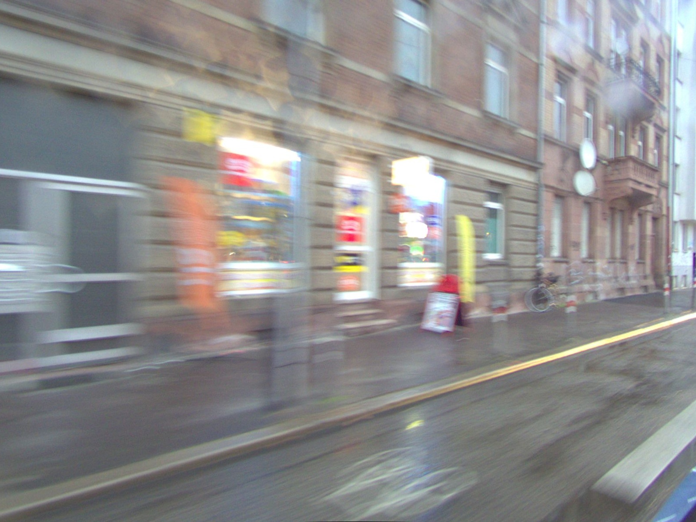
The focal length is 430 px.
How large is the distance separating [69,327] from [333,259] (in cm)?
397

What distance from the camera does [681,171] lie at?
21315 mm

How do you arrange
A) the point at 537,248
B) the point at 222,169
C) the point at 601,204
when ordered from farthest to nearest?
the point at 601,204, the point at 537,248, the point at 222,169

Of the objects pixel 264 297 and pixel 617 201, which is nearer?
pixel 264 297

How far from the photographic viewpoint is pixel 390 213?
336 inches

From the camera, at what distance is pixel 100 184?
5.66m

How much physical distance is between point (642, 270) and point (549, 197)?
8.57 m

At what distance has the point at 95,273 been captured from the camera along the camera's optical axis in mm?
5631

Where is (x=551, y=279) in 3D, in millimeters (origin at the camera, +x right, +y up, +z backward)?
(5861, -517, -12264)

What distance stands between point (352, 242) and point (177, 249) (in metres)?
3.41

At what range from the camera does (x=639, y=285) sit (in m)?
17.1

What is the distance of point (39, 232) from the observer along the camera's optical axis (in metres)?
5.21

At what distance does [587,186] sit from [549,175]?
6.68 feet

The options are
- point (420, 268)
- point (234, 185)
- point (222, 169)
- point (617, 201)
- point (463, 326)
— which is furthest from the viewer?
point (617, 201)

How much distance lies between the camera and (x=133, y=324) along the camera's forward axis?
5.89 m

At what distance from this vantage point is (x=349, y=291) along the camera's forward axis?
839cm

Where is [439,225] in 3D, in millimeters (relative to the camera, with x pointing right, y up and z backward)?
(2139, 782, -10005)

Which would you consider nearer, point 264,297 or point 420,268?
point 264,297

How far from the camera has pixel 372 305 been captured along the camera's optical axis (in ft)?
28.3

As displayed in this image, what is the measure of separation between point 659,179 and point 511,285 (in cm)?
1256

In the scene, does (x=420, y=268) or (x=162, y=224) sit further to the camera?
(x=420, y=268)

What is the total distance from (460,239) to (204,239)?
6.10 m

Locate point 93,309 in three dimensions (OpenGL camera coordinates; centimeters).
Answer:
(-322, -59, -557)
